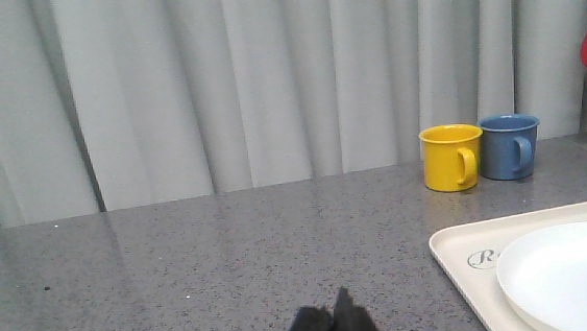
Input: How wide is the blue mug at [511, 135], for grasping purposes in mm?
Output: 64 millimetres
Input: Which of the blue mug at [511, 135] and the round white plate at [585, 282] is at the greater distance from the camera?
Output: The blue mug
